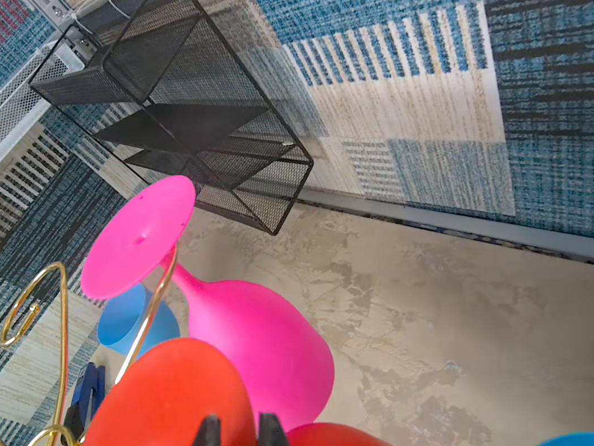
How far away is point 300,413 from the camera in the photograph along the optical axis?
0.802ft

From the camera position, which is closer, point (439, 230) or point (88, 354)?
point (439, 230)

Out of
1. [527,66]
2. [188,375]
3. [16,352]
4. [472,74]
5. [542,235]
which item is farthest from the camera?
[16,352]

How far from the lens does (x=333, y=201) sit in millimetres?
644

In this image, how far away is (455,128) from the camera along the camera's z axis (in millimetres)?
432

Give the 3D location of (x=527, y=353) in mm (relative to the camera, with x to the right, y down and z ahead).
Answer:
(214, 116, 398)

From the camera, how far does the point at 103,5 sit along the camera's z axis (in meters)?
0.47

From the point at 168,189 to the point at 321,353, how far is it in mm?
145

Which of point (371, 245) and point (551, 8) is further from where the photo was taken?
point (371, 245)

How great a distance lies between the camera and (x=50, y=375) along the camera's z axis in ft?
2.36

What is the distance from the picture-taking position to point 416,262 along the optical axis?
50.2 cm

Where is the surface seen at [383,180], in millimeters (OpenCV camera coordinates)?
(116, -56, 562)

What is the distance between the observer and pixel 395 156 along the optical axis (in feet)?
1.68

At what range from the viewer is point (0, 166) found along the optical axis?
1.959ft

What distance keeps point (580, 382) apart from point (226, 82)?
0.52 metres

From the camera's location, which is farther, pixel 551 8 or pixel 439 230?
pixel 439 230

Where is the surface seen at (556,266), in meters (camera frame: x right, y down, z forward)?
(0.258, 0.041, 0.431)

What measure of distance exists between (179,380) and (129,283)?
61 mm

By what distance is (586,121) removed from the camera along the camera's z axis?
0.36m

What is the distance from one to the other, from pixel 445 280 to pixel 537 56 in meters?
0.23

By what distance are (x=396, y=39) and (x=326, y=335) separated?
0.33 m

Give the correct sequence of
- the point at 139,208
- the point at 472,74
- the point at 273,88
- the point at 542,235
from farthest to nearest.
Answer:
the point at 273,88
the point at 542,235
the point at 472,74
the point at 139,208

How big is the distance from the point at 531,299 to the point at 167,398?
40.9 centimetres
